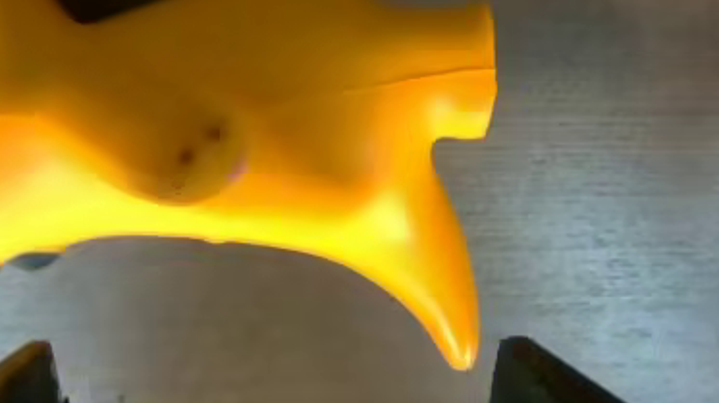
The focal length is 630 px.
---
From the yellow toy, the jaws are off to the right as seen in the photo.
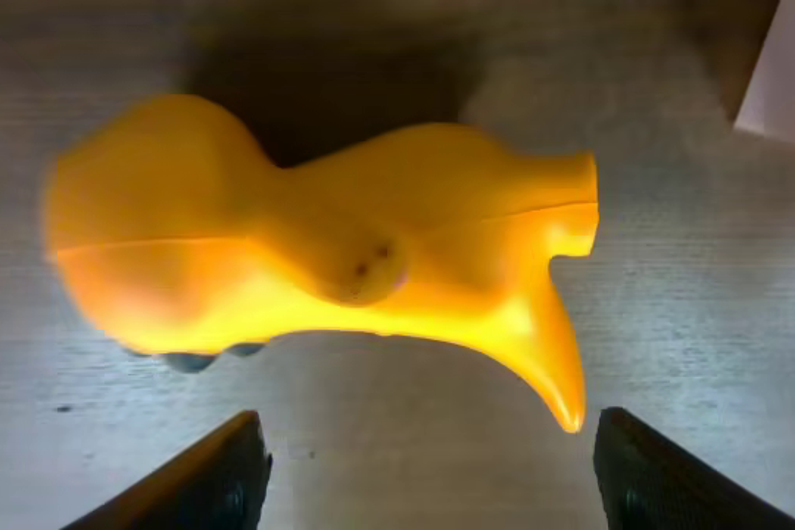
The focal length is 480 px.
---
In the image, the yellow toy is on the left.
